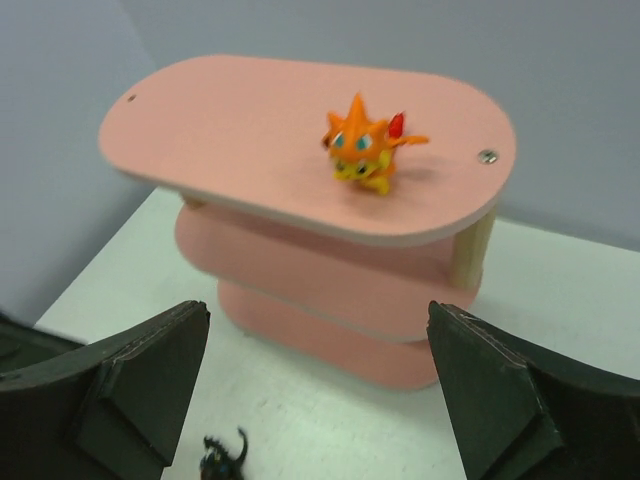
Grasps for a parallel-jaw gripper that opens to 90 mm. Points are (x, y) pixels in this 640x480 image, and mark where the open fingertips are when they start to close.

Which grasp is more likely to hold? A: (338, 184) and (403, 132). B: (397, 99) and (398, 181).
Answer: A

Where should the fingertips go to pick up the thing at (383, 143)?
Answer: [[349, 197], [384, 112]]

